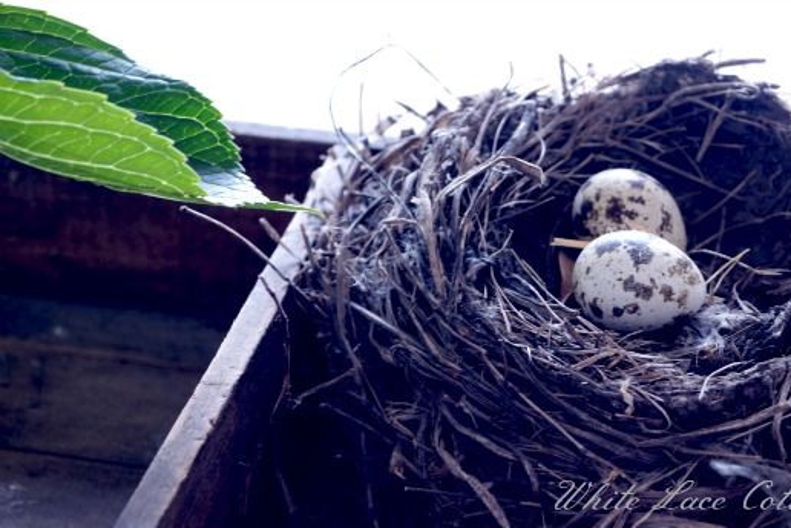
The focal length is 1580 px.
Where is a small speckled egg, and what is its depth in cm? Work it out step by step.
Location: (636, 281)
Edge pixels: (572, 273), (704, 289)
Apparent size = sqrt((704 - 572)^2 + (289 - 273)^2) = 133 px
Actual size ≈ 3.2 cm
Distance from the camera = focal length * actual size / apparent size = 1580 * 3.2 / 133 = 38.0 cm
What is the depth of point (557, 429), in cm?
33.6
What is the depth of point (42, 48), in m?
0.30
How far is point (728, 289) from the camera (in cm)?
41.3
